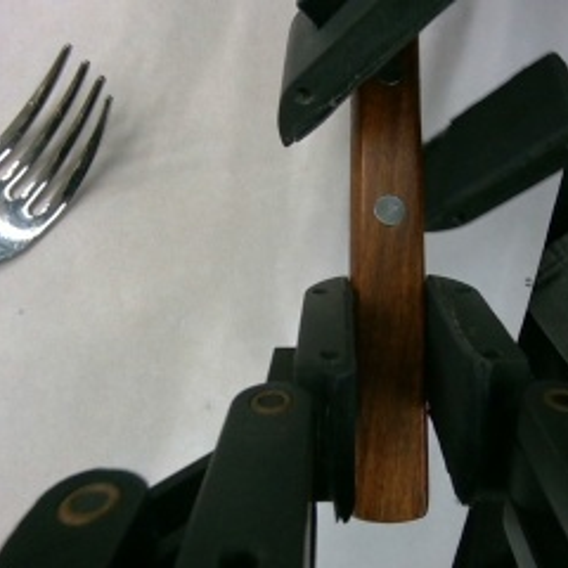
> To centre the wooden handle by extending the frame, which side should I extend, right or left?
right
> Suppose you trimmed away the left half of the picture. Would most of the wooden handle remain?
yes
